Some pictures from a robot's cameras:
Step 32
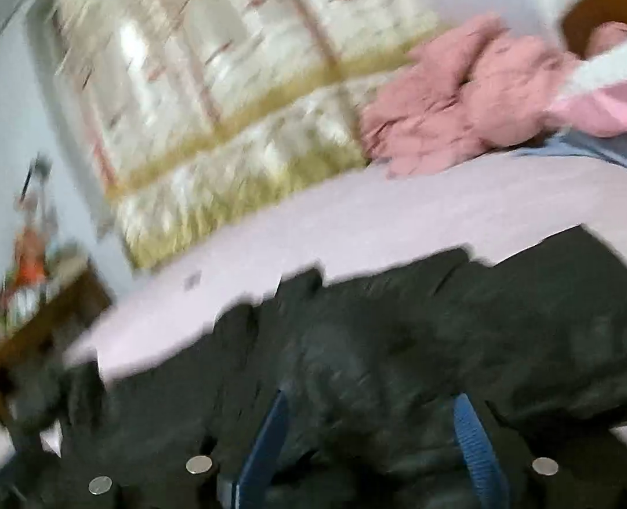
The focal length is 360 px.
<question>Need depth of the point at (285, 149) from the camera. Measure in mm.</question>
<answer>Approximately 1312 mm</answer>
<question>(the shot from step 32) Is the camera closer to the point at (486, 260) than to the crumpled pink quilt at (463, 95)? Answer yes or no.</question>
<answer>Yes</answer>
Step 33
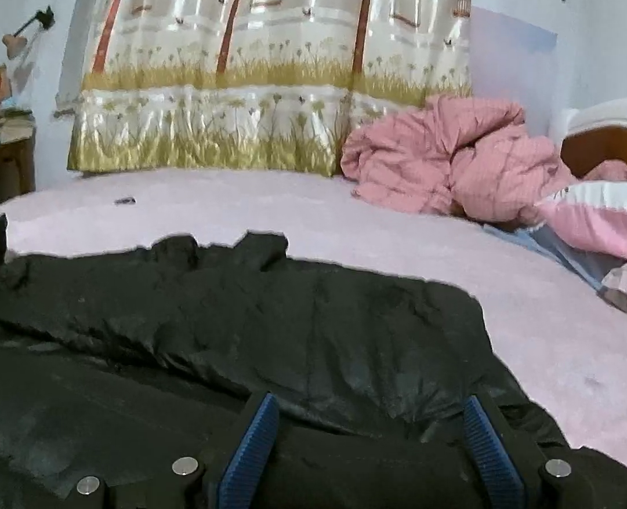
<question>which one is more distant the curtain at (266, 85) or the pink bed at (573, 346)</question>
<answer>The curtain</answer>
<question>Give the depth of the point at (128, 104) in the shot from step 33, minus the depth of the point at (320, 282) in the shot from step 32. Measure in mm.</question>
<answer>734 mm</answer>
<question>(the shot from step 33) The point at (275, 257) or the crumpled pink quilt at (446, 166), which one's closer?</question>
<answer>The point at (275, 257)</answer>
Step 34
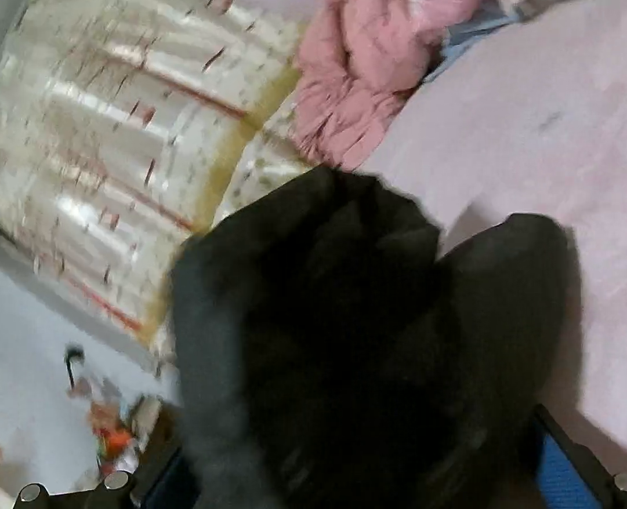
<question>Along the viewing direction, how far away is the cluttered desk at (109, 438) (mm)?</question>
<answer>Approximately 1588 mm</answer>
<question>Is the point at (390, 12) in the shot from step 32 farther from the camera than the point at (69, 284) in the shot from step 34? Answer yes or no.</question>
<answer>No</answer>
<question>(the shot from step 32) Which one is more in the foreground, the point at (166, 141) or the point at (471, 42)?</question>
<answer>The point at (471, 42)</answer>
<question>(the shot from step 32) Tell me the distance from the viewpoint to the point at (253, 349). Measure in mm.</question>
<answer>Approximately 399 mm</answer>
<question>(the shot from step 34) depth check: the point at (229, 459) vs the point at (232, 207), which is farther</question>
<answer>The point at (232, 207)</answer>
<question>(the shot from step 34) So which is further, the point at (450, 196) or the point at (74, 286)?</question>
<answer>The point at (74, 286)</answer>
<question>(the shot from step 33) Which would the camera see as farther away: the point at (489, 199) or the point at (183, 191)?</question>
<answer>The point at (183, 191)</answer>
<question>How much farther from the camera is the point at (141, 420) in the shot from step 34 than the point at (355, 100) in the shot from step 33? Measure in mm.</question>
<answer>435 mm</answer>
